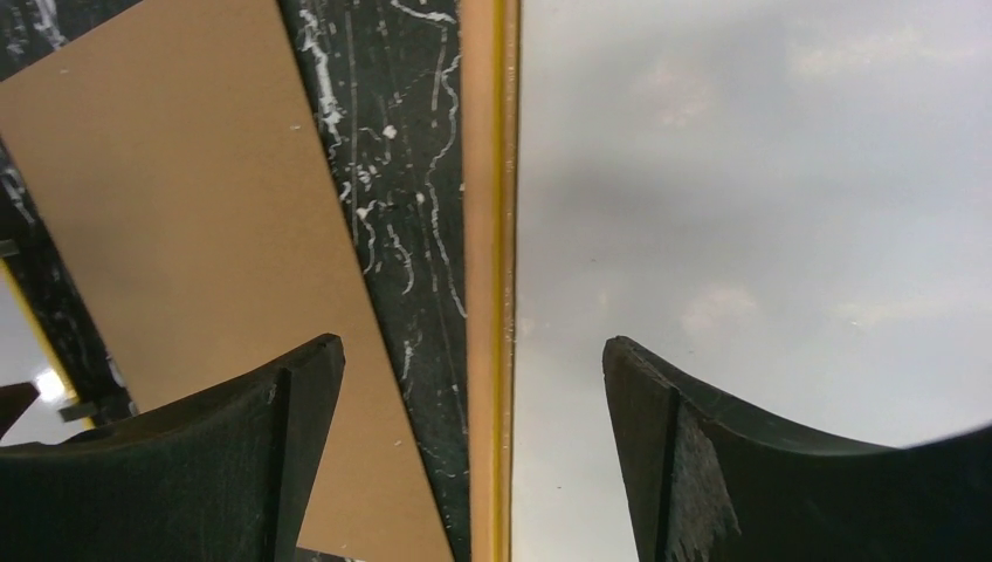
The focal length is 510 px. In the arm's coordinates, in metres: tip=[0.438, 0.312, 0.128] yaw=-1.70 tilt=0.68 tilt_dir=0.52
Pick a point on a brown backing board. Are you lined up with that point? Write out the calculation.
Brown backing board: at (159, 134)
Where the gripper would land, going straight down: (575, 254)
Offset right in the picture: about -0.273 m
Offset up in the picture: about 0.050 m
Picture right, in the arm's axes = (cos(yaw), sin(yaw)) = (cos(-1.70), sin(-1.70)) = (-0.129, -0.992)
Picture up, in the arm's axes = (-sin(yaw), cos(yaw)) = (0.992, -0.129)
Move = offset right * picture right + offset up * picture up = -0.273 * (-0.129, -0.992) + 0.050 * (0.992, -0.129) = (0.085, 0.264) m
New position = tip + move = (0.438, 0.312) + (0.085, 0.264) = (0.523, 0.576) m
Distance to move = sqrt(0.085^2 + 0.264^2) = 0.277 m
Lined up (within 0.02 m)? 0.277 >= 0.02, so no
